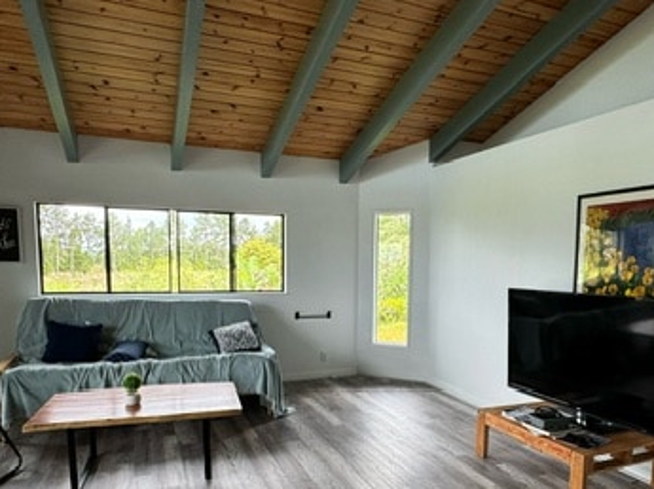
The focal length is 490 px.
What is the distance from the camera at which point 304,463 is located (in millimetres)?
3189

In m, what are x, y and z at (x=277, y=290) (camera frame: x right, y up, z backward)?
(-0.56, -0.59, -5.69)

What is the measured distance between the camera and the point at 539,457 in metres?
3.22

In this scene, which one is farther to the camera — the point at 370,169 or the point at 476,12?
the point at 370,169

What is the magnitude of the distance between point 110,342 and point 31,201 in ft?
5.08

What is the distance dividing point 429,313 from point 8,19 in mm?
4359

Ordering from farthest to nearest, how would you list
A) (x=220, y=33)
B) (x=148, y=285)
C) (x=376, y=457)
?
1. (x=148, y=285)
2. (x=220, y=33)
3. (x=376, y=457)

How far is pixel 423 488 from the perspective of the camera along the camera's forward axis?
9.19 ft

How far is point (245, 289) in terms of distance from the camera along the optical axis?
18.4ft

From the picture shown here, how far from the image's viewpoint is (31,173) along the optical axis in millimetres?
4961

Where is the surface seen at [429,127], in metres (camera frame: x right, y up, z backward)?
(1.08, 1.16, -5.29)

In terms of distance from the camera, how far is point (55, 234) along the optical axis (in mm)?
5018

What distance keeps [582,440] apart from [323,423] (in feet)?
6.87

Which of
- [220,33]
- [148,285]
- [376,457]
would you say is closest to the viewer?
[376,457]

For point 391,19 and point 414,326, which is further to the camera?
point 414,326

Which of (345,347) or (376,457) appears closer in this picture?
(376,457)

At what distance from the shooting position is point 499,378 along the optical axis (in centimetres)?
417

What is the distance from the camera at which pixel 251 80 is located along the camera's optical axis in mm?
4442

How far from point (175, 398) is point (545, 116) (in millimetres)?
4024

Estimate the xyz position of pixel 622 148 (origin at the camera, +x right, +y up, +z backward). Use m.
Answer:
(1.94, 0.59, -3.26)

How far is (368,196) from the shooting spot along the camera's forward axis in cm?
596

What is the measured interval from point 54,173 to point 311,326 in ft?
10.1

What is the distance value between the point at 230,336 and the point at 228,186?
1.72 metres
